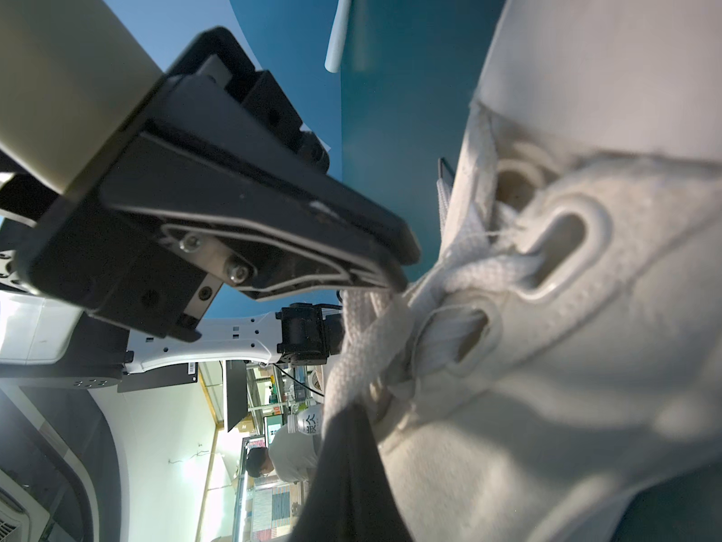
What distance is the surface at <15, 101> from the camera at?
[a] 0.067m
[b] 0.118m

[a]

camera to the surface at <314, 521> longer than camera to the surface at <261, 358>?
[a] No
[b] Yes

[a]

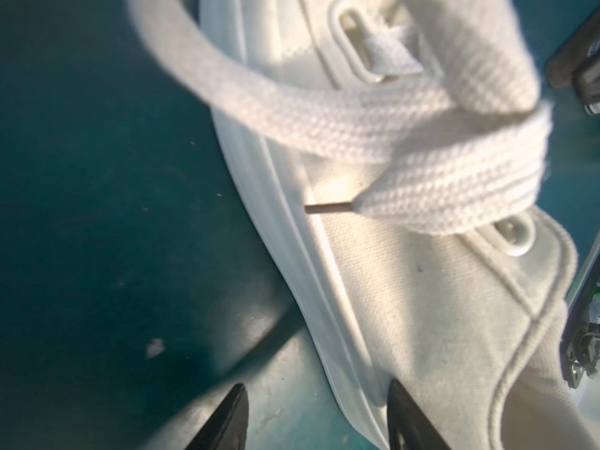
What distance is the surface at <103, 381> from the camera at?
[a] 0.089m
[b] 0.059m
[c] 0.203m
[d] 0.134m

[a]

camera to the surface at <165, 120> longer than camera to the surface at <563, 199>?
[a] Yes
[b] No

[b]

